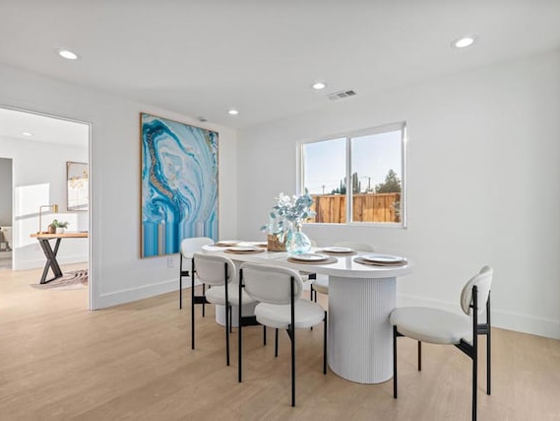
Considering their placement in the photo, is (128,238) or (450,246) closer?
(450,246)

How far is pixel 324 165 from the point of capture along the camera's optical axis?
13.6ft

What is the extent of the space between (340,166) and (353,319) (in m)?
2.48

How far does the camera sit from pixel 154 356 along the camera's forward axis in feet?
7.61

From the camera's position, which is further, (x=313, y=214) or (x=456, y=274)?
(x=456, y=274)

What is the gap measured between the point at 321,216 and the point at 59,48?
326 cm

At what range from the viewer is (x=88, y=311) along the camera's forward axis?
11.1ft

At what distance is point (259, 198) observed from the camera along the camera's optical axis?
479cm

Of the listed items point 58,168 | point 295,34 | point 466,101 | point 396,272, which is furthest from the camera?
point 58,168

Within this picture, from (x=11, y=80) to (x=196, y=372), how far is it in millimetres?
3155

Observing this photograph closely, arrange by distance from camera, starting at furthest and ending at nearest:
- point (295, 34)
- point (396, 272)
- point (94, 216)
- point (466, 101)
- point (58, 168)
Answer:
point (58, 168) → point (94, 216) → point (466, 101) → point (295, 34) → point (396, 272)

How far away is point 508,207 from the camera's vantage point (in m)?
2.70

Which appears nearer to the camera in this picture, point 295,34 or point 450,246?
point 295,34

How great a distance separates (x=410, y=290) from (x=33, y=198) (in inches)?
269

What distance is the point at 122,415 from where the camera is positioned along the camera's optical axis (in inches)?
65.0

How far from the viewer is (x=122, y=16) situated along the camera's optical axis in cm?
209

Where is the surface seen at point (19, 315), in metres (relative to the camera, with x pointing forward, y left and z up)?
(3.25, 2.77, -1.11)

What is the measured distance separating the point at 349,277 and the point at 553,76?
101 inches

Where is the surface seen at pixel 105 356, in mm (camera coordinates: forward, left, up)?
(2335, 1341, -1125)

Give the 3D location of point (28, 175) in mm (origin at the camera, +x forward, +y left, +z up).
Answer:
(5847, 4828, 680)

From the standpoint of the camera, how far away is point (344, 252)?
249 cm

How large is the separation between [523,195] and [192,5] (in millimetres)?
3087

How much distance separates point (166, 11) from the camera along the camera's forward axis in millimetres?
2032
